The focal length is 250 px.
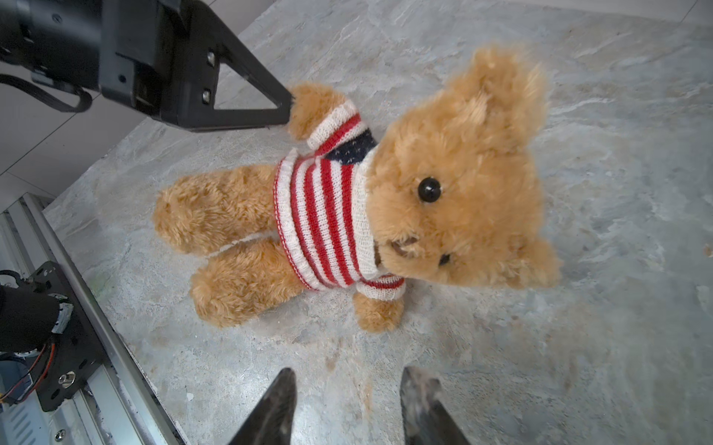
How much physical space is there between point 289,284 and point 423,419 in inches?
5.71

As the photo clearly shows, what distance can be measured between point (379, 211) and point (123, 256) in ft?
1.318

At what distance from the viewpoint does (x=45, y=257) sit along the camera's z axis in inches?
15.30

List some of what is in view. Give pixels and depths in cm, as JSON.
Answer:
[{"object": "red-and-white striped knitted sweater", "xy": [323, 216], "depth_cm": 16.7}]

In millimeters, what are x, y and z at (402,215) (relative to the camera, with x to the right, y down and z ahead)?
(30, -11, 127)

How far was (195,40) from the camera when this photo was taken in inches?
5.87

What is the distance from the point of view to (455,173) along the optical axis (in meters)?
0.120

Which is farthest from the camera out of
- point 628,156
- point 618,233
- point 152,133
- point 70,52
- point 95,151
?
point 95,151

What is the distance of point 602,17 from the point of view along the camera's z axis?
0.351m

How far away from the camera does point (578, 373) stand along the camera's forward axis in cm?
20.0

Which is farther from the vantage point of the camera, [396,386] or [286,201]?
[396,386]

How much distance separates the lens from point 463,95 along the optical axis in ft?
0.373

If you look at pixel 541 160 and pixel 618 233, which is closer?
pixel 618 233

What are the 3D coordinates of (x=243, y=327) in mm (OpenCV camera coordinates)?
(-108, 90, 274)

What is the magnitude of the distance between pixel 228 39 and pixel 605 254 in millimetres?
347

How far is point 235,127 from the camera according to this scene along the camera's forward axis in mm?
176

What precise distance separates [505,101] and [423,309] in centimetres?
18.0

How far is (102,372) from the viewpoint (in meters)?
0.287
